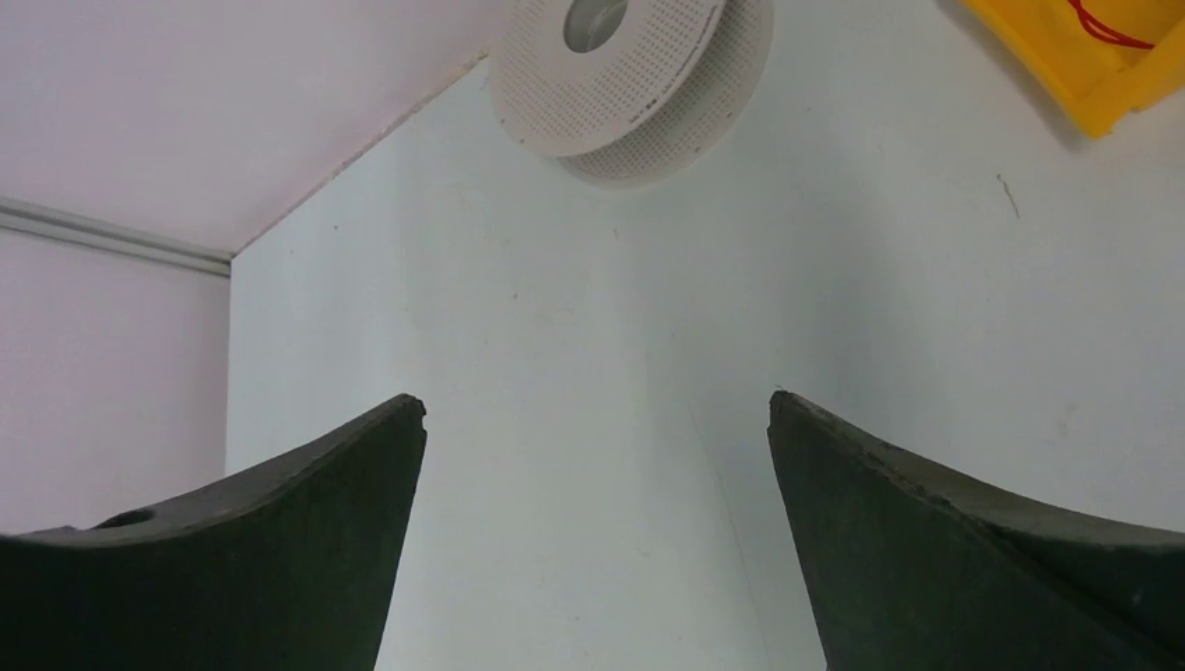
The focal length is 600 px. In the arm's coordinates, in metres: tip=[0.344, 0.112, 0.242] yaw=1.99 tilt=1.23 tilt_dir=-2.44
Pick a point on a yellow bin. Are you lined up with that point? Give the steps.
Yellow bin: at (1104, 77)
Where the gripper would land if lowered vertically: (856, 451)
Offset right in the image ≈ 0.127 m
Offset up in the image ≈ 0.148 m
Image right, in the arm's axes = (cos(yaw), sin(yaw)) = (cos(1.99), sin(1.99)) = (-0.407, 0.913)
Image up, in the arm's axes = (-sin(yaw), cos(yaw)) = (-0.913, -0.407)
Move = offset right * image right + offset up * image up = 0.127 * (-0.407, 0.913) + 0.148 * (-0.913, -0.407) = (-0.187, 0.056) m
Goal = tip + move = (0.344, 0.112) + (-0.187, 0.056) = (0.157, 0.168) m
Length of the move = sqrt((-0.187)^2 + 0.056^2) = 0.195 m
Lined up (within 0.02 m)? 0.195 >= 0.02, so no
